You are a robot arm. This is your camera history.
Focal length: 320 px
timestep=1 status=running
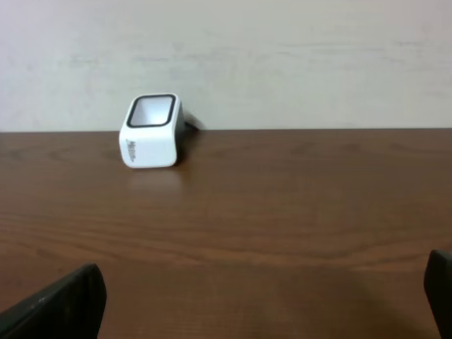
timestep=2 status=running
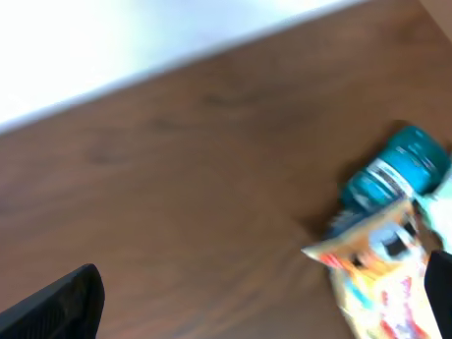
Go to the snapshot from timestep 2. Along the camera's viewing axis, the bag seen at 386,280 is 31.5 centimeters out.
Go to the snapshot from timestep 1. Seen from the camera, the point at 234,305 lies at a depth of 28.1 centimeters.
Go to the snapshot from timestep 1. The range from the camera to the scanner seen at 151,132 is 49.1 centimeters.
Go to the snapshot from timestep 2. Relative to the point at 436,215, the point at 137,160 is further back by 8.8 centimeters.
